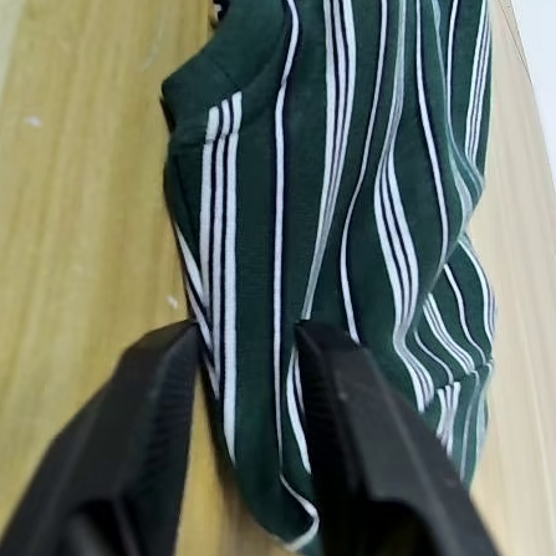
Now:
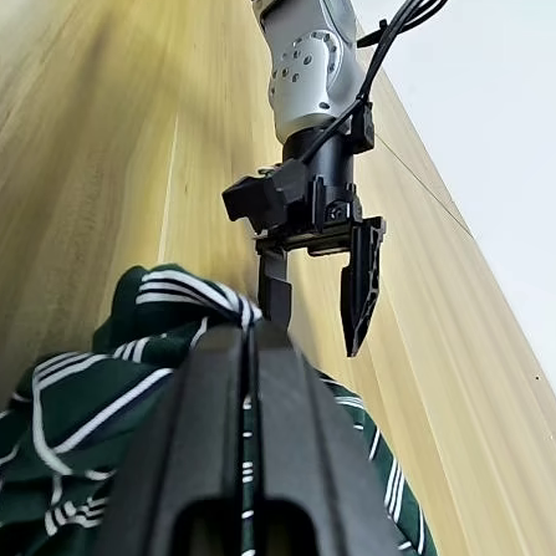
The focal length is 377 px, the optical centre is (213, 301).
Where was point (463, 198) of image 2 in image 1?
[549, 11]
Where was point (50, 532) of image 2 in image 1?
moved
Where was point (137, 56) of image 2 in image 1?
out of view
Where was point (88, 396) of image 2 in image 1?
moved
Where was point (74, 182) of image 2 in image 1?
out of view
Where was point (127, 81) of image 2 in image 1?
out of view
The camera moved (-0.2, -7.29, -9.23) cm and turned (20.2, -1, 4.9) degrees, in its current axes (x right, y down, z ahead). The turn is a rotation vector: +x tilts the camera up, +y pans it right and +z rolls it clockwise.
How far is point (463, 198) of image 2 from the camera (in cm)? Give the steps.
Same point in image 1: (549, 11)
Lens distortion: too large to triangulate
Depth ≈ 87.2 cm
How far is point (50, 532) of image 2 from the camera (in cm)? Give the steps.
Same point in image 1: it moved, so can't triangulate
Depth ≈ 10.5 cm
